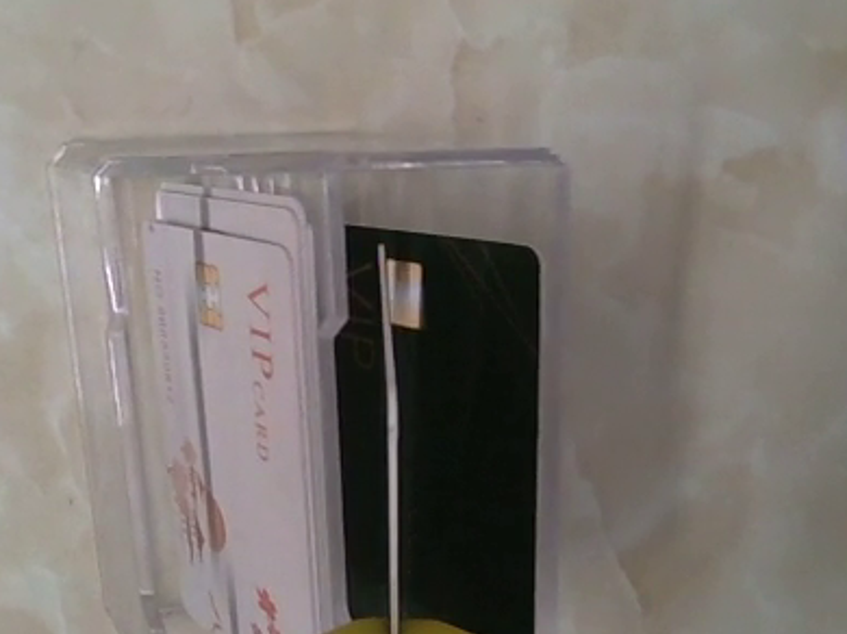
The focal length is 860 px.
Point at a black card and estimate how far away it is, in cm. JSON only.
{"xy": [470, 444], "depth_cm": 13.5}
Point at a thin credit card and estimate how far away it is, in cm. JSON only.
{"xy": [389, 444], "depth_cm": 13.0}
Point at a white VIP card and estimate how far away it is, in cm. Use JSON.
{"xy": [242, 444], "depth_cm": 14.8}
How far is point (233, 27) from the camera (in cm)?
16.5
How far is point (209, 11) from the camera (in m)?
0.164
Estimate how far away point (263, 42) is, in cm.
16.7
